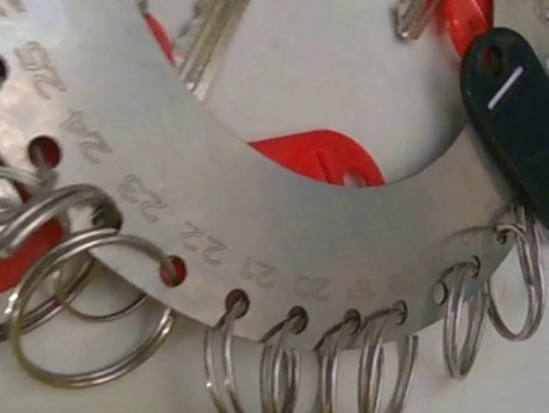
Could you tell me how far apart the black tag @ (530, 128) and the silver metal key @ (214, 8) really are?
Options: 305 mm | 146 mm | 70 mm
70 mm
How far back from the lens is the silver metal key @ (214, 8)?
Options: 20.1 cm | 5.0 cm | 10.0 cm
10.0 cm
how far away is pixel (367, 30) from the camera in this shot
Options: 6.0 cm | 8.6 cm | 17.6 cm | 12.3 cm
12.3 cm
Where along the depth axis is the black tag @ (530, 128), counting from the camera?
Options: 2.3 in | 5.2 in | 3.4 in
5.2 in
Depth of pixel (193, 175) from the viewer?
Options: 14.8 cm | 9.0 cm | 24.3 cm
9.0 cm
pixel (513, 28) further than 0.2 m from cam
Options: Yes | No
No
